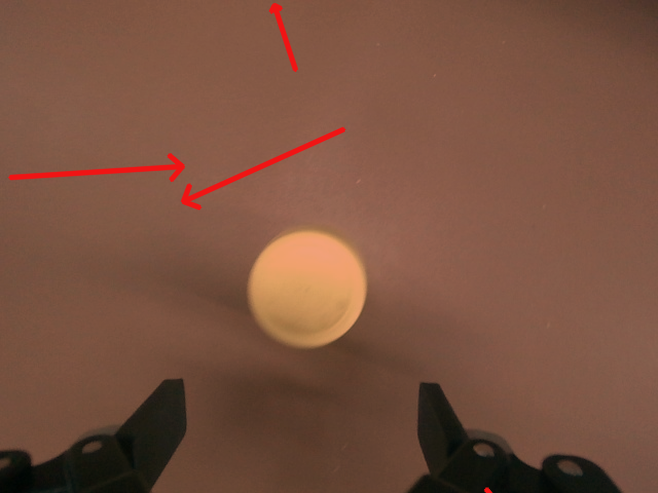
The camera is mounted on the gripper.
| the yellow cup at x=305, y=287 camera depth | 187 mm. |
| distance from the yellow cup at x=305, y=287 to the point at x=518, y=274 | 167 mm. |
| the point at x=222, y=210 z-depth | 273 mm. |
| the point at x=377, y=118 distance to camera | 277 mm. |
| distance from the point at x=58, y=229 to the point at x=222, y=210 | 113 mm. |
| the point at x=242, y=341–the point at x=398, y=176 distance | 156 mm. |
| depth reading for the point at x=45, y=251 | 270 mm. |
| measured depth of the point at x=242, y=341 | 270 mm. |
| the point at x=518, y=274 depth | 276 mm. |
